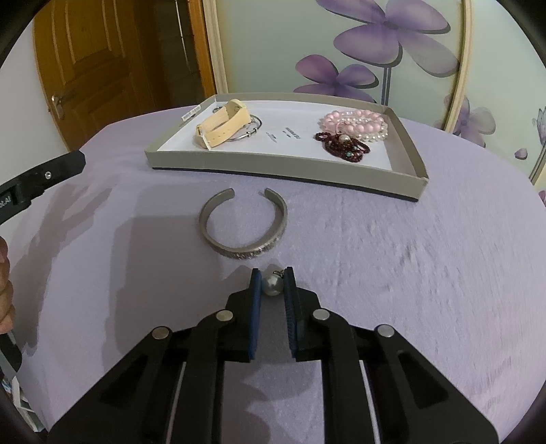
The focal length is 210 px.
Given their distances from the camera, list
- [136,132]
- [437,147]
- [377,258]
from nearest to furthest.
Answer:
1. [377,258]
2. [437,147]
3. [136,132]

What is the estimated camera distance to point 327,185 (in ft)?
0.592

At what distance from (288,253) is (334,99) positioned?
0.262 m

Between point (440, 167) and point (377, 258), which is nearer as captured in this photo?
point (377, 258)

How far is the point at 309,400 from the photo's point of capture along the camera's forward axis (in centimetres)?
7.9

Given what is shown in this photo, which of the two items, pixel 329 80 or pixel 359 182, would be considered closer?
pixel 359 182

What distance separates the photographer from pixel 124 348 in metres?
0.096

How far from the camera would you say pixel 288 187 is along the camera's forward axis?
0.181 metres

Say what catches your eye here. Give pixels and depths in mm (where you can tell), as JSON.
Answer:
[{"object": "cream watch", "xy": [224, 126], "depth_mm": 219}, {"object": "grey pearl earring", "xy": [272, 285], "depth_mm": 119}, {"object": "dark red bead bracelet", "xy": [343, 145]}, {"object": "thin silver bangle", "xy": [250, 131]}, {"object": "silver open cuff bracelet", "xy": [244, 224]}, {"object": "shallow grey cardboard tray", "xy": [273, 171], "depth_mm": 181}]

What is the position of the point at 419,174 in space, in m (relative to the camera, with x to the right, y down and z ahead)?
(0.138, -0.045, 0.159)

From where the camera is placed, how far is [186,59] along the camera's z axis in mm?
1619

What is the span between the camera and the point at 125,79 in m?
0.943

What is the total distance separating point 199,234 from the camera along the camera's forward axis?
6.08 inches

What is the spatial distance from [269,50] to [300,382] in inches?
28.94

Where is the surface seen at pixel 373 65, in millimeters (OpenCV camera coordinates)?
(304, -470, 449)

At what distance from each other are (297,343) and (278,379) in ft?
0.156

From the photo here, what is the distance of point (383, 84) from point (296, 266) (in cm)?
66.7

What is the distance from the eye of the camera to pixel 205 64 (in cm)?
52.9
